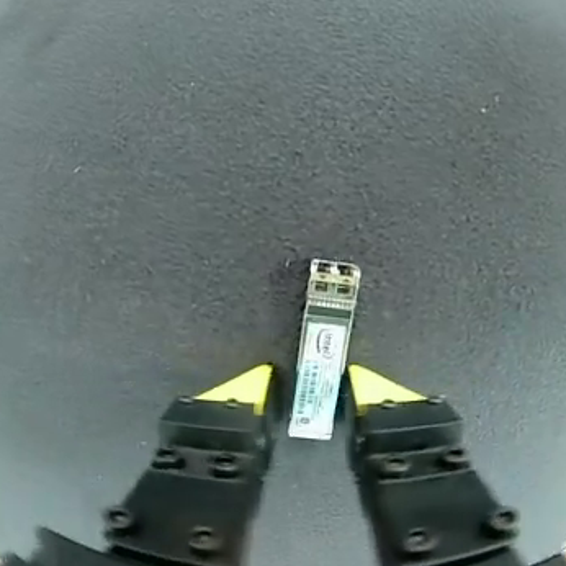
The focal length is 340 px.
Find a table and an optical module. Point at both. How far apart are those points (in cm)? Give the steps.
Table: at (262, 84), depth ≈ 10.3 cm
Optical module: at (321, 359), depth ≈ 9.4 cm
Gap in the image plane ≈ 8.7 cm
Depth gap = 10.3 - 9.4 = 0.9 cm
Total distance = sqrt(gap in the image plane^2 + depth gap^2) = sqrt(8.7^2 + 0.9^2) = 8.7 cm
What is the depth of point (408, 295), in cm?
10.2
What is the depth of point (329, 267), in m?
0.096
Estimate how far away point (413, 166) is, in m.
0.104
